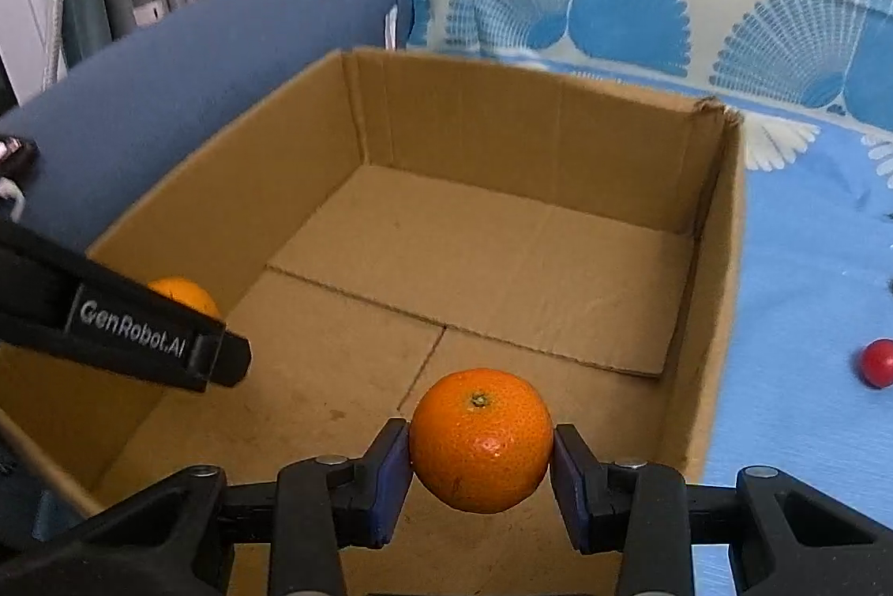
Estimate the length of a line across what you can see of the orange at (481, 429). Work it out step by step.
Actual span ≈ 3.3 cm
Edges: (469, 510), (491, 369)
Apparent span = √((491 - 469)² + (510 - 369)²) = 143 px
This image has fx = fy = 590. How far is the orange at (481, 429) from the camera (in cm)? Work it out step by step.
Depth = focal length · actual span / apparent span = 590 · 3.3 / 143 = 13.6 cm
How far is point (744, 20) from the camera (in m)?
0.506
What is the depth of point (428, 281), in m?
0.367
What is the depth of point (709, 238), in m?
0.320
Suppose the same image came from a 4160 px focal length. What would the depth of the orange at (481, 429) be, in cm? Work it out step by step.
Depth = focal length · actual span / apparent span = 4160 · 3.3 / 143 = 96.0 cm
